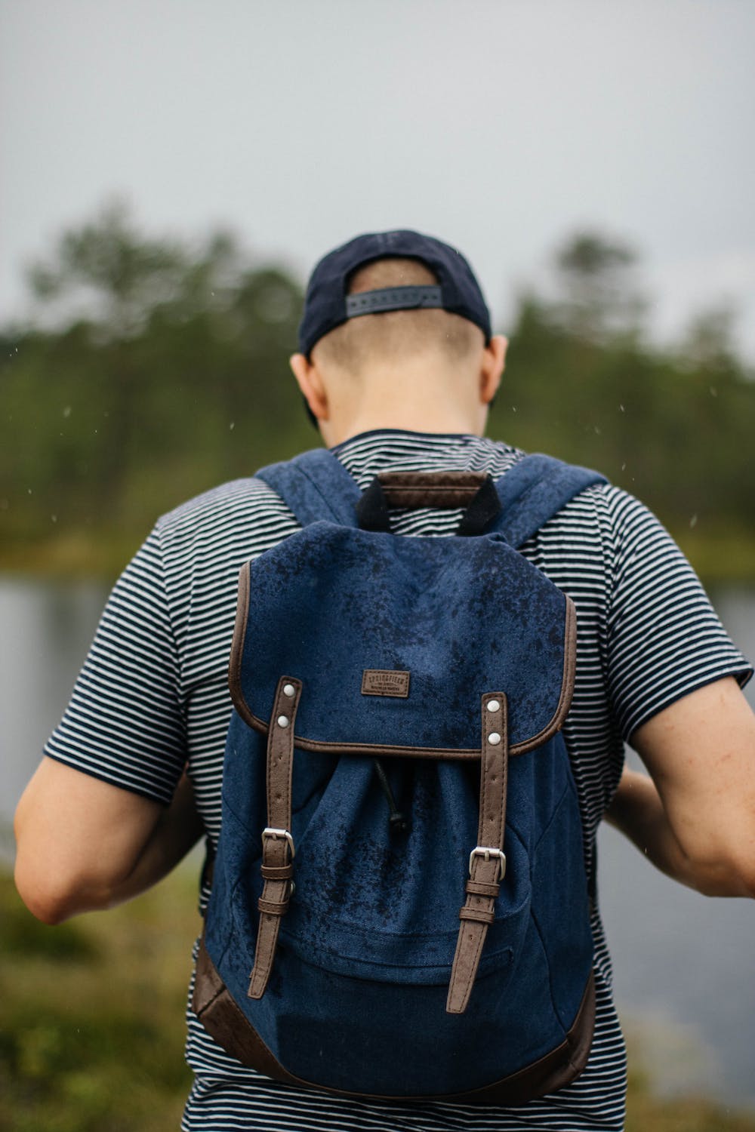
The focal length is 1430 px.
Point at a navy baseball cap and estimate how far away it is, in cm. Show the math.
Location: (394, 298)
Endpoints: (306, 296), (473, 275)
Size in the image = √((473 − 306)² + (296 − 275)²) = 168 px
Actual size ≈ 14.4 cm
Distance from the camera = focal length × actual size / size in the image = 1430 × 14.4 / 168 = 122.6 cm
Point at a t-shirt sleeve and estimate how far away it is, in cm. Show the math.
Location: (130, 690)
Endpoints: (121, 787), (155, 529)
Size in the image = √((155 − 121)² + (787 − 529)²) = 260 px
Actual size ≈ 20.0 cm
Distance from the camera = focal length × actual size / size in the image = 1430 × 20.0 / 260 = 110.0 cm
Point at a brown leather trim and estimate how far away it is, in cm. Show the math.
Location: (494, 1093)
Endpoints: (198, 1018), (578, 1072)
Size in the image = √((578 − 198)² + (1072 − 1018)²) = 384 px
Actual size ≈ 28.0 cm
Distance from the camera = focal length × actual size / size in the image = 1430 × 28.0 / 384 = 104.3 cm
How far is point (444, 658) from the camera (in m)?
0.985
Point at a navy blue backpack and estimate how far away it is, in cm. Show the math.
Location: (402, 798)
Endpoints: (397, 1097), (406, 477)
Size in the image = √((406 − 397)² + (1097 − 477)²) = 620 px
Actual size ≈ 43.1 cm
Distance from the camera = focal length × actual size / size in the image = 1430 × 43.1 / 620 = 99.4 cm
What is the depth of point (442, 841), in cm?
97.5
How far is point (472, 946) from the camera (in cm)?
94.6
